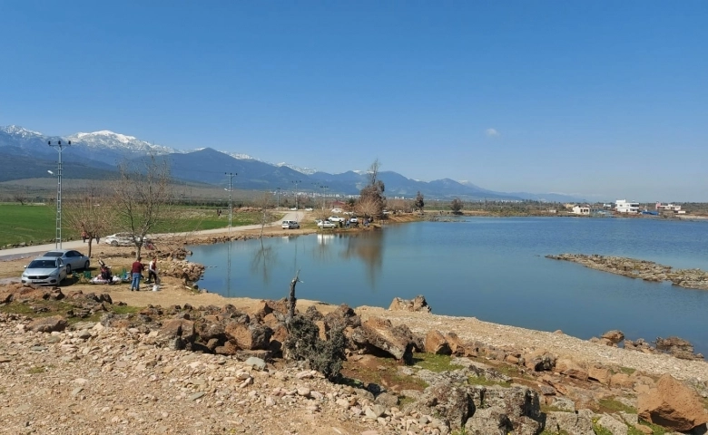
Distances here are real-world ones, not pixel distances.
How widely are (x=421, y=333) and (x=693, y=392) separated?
33.1ft

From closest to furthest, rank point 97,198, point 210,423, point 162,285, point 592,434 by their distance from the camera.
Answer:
point 210,423
point 592,434
point 162,285
point 97,198

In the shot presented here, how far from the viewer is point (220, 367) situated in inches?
415

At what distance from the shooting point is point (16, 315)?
1591cm

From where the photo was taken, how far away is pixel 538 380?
1396 centimetres

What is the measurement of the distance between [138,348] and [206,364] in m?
2.24

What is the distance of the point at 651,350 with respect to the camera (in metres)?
23.3

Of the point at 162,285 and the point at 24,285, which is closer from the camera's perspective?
the point at 24,285

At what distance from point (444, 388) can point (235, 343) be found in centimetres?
591

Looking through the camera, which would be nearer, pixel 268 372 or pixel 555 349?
pixel 268 372

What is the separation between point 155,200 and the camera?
106 ft

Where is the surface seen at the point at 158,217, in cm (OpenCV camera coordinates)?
(-1362, -3, 3291)

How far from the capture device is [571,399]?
1248 centimetres

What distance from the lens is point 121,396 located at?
9.30 m

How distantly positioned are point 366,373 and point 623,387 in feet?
26.4

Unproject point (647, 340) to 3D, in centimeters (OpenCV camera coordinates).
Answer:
(1652, 692, 2658)

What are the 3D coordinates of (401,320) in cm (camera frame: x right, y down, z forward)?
(227, 491, 2252)

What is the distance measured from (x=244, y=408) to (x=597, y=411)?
8.77m

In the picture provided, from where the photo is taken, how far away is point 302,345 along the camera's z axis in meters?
11.5

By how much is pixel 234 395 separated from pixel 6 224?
222 feet

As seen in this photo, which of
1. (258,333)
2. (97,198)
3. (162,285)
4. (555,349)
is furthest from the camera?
(97,198)

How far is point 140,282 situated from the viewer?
1154 inches
